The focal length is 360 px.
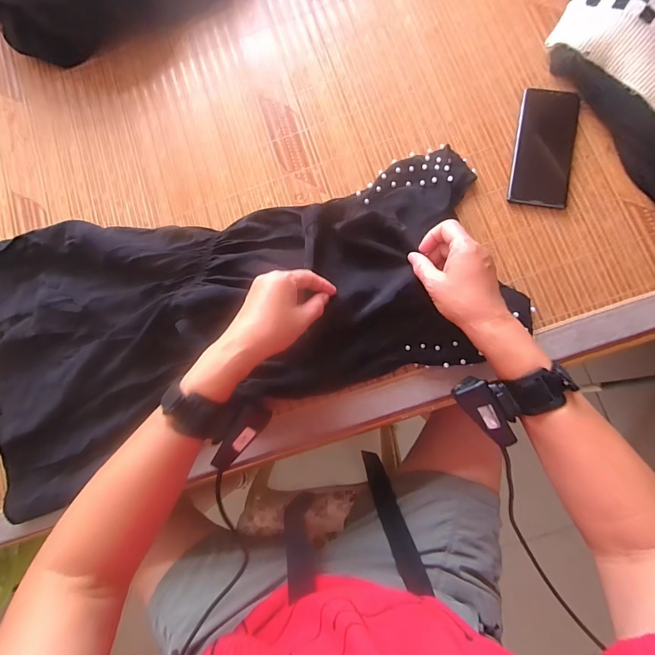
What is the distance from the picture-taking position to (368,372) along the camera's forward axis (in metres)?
0.45

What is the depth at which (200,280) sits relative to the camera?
0.45 meters

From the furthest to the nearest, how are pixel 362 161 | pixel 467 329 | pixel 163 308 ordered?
pixel 362 161
pixel 163 308
pixel 467 329

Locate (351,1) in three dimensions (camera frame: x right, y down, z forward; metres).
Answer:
(0.036, -0.488, 0.536)

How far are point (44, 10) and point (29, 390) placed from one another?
1.740 feet

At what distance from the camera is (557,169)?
477mm

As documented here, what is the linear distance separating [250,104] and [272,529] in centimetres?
64.9

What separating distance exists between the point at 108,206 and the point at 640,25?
727mm

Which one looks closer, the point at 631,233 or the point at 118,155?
the point at 631,233

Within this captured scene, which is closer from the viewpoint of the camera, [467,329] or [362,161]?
[467,329]

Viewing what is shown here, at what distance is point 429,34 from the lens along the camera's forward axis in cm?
51.8

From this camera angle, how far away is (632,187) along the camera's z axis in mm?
469

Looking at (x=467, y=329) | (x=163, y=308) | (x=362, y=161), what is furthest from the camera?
(x=362, y=161)

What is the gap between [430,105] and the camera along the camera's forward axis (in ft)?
1.65

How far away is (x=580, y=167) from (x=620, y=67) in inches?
4.84

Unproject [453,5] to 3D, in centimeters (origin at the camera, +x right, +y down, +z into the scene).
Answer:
(18.3, -47.1, 52.7)

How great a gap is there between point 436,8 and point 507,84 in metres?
0.16

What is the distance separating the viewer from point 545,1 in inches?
20.51

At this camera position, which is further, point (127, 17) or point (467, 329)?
point (127, 17)

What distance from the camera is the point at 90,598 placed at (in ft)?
0.86

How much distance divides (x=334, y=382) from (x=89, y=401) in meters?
0.32

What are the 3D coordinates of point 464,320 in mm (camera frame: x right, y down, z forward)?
(133, -7, 356)

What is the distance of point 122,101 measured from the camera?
0.54 metres
